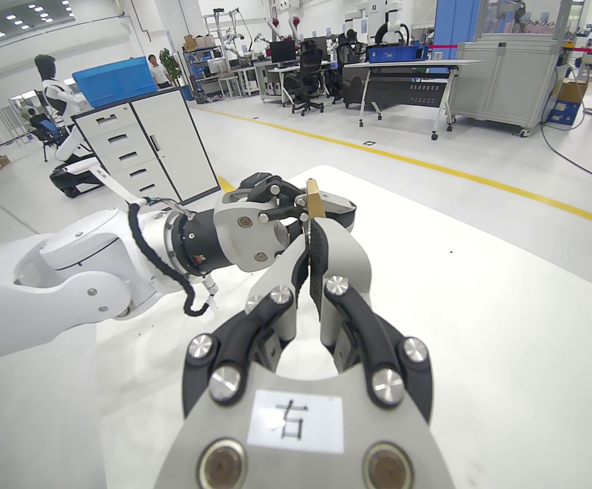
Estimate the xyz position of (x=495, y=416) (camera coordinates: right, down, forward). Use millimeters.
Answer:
(182, 172, 190)

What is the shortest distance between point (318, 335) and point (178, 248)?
0.20 meters

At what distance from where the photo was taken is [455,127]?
8.415ft

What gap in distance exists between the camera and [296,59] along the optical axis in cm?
383.8

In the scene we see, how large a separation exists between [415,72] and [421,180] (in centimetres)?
135.1

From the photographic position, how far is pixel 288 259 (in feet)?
0.35

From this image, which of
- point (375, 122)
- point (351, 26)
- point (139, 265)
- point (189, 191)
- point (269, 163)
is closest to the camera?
point (139, 265)

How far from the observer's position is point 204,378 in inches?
2.49

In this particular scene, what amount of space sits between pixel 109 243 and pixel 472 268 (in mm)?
430

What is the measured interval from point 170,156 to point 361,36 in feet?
12.69

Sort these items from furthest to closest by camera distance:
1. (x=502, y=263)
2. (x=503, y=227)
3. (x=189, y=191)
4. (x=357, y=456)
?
(x=189, y=191) → (x=503, y=227) → (x=502, y=263) → (x=357, y=456)

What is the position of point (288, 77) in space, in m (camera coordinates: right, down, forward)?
(-0.207, -2.578, 3.574)

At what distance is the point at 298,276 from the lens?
0.10 m

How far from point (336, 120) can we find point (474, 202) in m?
2.48

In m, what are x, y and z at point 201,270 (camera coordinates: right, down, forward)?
(-0.095, 0.035, 0.209)

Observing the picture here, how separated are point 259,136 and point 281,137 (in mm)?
419

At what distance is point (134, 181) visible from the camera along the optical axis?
1.62 metres

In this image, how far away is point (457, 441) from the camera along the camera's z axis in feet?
0.60

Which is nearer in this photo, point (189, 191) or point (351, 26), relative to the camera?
point (189, 191)

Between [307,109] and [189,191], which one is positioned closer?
[189,191]

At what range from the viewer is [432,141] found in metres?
2.37

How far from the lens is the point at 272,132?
3314 mm
